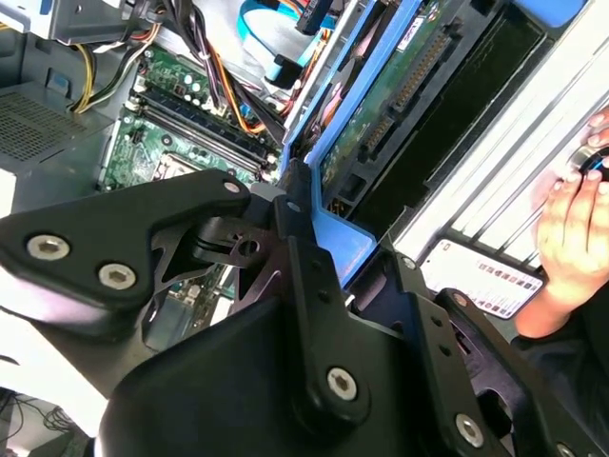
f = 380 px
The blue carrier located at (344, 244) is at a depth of 13.1 centimeters.
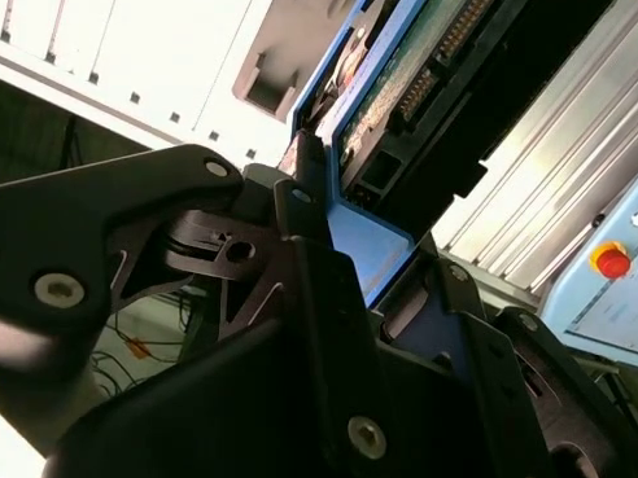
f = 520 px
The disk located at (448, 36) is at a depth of 11.9 centimeters.
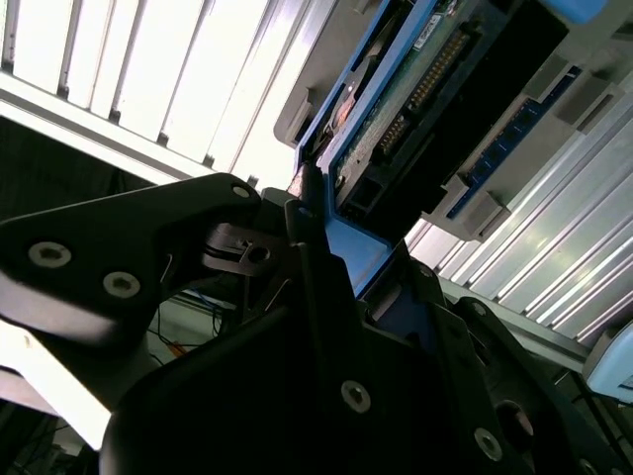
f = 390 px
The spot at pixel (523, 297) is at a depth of 40.4 centimeters.
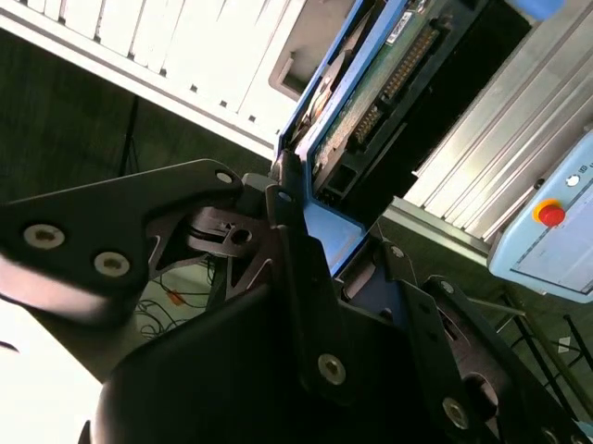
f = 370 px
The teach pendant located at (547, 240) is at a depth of 52.6 centimeters.
